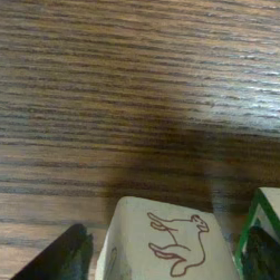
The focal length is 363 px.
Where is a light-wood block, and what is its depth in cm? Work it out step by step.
Pixel: (171, 243)
Endpoints: (102, 254), (231, 254)
Apparent span = 231 − 102 = 129 px
Physical span ≈ 3.4 cm
Distance from the camera = focal length × physical span ÷ apparent span = 363 × 3.4 ÷ 129 = 9.6 cm
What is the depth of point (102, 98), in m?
0.089
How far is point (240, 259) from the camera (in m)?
0.109
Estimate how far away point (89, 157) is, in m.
0.095
